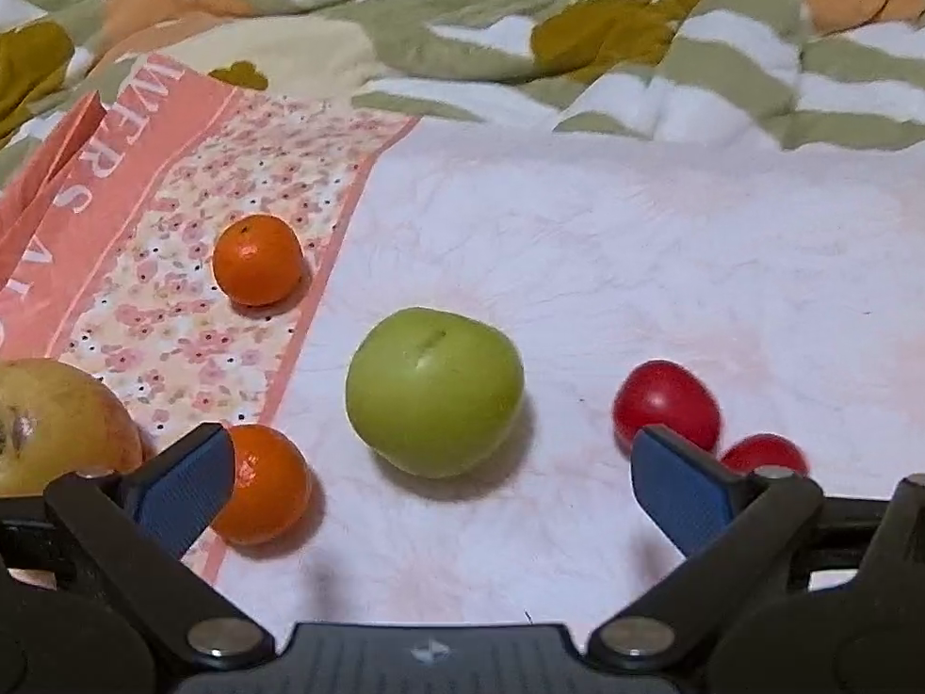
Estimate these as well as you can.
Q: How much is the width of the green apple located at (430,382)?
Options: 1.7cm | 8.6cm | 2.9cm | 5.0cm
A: 5.0cm
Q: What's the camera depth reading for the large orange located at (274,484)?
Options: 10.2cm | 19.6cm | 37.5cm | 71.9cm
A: 19.6cm
